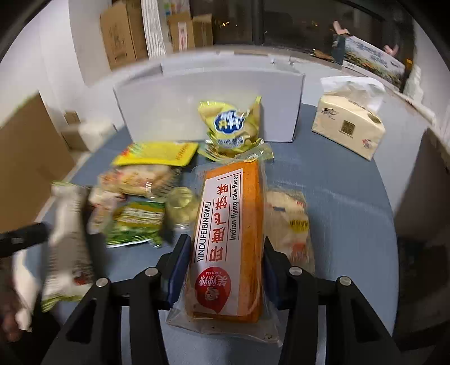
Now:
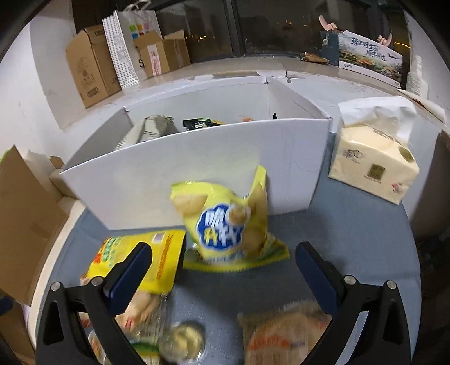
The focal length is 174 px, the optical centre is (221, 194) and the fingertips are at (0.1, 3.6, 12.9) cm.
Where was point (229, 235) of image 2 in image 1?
[235, 122]
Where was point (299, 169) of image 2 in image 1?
[283, 104]
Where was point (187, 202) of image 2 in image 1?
[209, 110]
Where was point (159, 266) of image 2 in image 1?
[178, 154]
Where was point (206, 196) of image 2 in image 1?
[222, 107]
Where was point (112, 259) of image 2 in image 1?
[140, 152]
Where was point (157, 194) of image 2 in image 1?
[186, 111]
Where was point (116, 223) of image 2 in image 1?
[143, 136]
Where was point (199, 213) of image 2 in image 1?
[216, 114]
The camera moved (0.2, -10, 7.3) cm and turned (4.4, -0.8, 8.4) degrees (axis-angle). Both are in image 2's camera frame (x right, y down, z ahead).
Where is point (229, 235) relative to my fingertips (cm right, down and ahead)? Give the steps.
In image 1: (235, 122)
Lens distortion: too large to triangulate
Depth by eye ≈ 12.3 cm
Right of the camera = (x − centre x) × depth / focal length = (229 − 221) × 12.3 / 174 = 0.6 cm
Down from the camera = (y − centre y) × depth / focal length = (235 − 194) × 12.3 / 174 = 2.9 cm
Offset = (right, down, depth) − fingertips = (0.6, 2.9, 12.3) − (0.1, 3.6, 12.9) = (0.5, -0.7, -0.6) cm
Between the fingers? yes
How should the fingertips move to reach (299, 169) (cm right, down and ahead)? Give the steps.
In image 1: (283, 104)
Lens distortion: too large to triangulate
Depth by eye ≈ 14.7 cm
Right of the camera ≈ 7.1 cm
Down from the camera ≈ -2.3 cm
Offset = (right, down, depth) − fingertips = (7.1, -2.3, 14.7) − (0.1, 3.6, 12.9) = (7.0, -5.9, 1.8) cm
Between the fingers? no
